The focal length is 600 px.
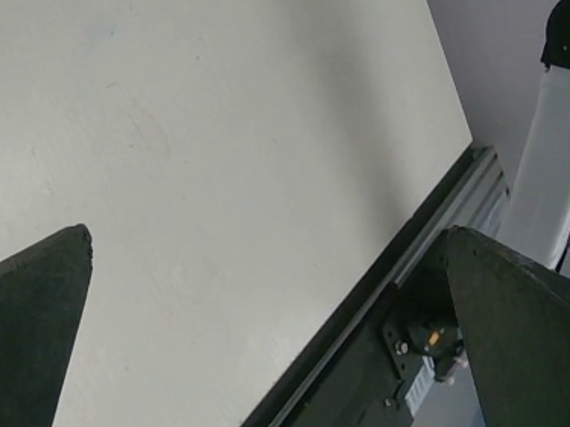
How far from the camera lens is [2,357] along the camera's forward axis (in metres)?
0.102

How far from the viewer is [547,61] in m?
0.459

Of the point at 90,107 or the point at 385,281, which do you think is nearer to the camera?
the point at 90,107

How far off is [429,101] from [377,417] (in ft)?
1.241

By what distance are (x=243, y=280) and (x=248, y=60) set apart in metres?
0.183

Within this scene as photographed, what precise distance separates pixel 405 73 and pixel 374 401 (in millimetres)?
367

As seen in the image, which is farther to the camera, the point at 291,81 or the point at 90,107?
the point at 291,81

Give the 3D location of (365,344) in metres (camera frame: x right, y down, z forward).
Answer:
(0.077, 0.125, 0.585)

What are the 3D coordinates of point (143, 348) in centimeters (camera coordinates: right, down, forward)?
(-9.4, 8.9, 40.1)

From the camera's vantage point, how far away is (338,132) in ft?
1.923

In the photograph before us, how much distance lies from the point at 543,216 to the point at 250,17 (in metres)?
0.307

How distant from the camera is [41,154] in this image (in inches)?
13.97

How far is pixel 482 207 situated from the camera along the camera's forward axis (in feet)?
2.685

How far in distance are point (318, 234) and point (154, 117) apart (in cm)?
20.0

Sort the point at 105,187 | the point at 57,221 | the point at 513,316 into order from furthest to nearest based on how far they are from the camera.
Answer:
the point at 105,187
the point at 57,221
the point at 513,316

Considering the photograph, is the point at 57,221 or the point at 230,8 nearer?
the point at 57,221

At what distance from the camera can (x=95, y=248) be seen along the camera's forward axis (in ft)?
1.243

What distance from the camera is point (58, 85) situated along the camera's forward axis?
36.6 centimetres

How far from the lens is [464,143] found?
801 millimetres

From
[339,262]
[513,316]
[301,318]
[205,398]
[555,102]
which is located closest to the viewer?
[513,316]

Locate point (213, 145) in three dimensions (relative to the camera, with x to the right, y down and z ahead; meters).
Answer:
(-0.056, -0.053, 0.461)

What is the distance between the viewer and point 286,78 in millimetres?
533

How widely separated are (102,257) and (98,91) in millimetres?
108
